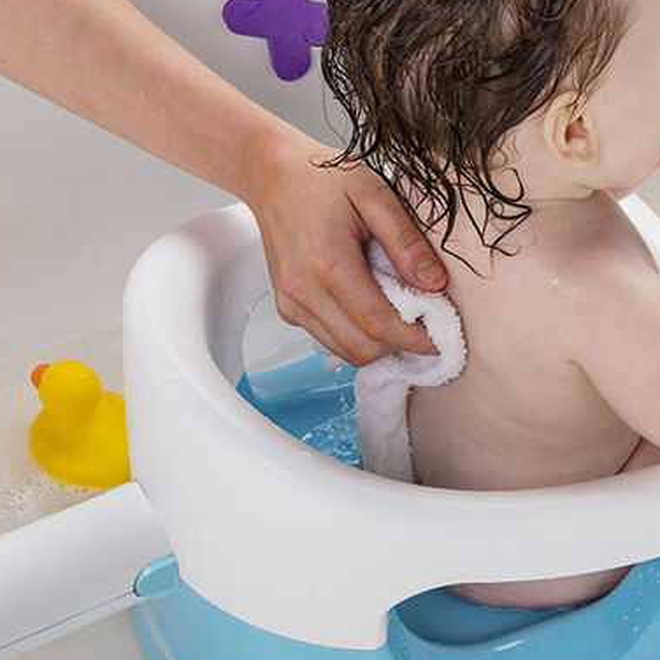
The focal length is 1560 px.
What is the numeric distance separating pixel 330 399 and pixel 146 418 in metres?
0.20

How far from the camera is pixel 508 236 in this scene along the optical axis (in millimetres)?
839

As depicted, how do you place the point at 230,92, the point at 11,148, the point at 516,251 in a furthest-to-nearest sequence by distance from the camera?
the point at 11,148
the point at 230,92
the point at 516,251

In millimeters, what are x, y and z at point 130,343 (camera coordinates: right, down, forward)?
(-114, 8, 891)

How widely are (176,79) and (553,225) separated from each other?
287mm

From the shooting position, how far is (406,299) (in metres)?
0.88

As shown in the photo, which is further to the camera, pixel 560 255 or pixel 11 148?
pixel 11 148

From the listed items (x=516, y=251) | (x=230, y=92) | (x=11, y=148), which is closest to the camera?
(x=516, y=251)

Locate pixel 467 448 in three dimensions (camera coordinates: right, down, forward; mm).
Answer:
(82, 70, 935)

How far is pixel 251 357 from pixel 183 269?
383 millimetres

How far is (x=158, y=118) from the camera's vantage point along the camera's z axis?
1001 millimetres

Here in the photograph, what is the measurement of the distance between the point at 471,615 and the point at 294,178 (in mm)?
303

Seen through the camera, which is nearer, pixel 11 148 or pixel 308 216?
pixel 308 216

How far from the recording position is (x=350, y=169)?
2.97 feet

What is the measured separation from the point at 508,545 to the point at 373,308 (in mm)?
150

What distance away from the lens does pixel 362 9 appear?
0.74m

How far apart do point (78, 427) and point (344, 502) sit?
1.34ft

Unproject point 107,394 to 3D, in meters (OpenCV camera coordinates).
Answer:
(-0.17, 0.05, 1.21)

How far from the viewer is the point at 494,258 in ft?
2.77

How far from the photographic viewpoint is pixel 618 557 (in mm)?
879

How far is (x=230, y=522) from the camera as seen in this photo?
2.86 ft

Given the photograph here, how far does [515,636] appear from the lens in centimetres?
98

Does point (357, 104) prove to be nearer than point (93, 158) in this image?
Yes
